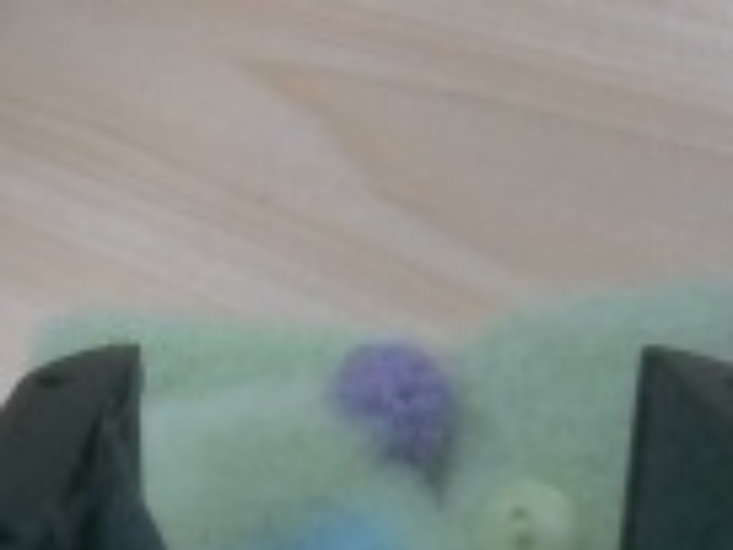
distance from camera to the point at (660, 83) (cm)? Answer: Close to 17.7 centimeters.
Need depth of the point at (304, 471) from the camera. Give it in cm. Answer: Close to 12.2 centimeters.
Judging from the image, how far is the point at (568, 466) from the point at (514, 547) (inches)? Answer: Around 0.4 inches.
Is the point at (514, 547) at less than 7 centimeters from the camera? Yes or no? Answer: no
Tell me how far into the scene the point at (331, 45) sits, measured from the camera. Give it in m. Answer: Approximately 0.193 meters.
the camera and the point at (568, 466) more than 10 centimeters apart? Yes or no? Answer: yes
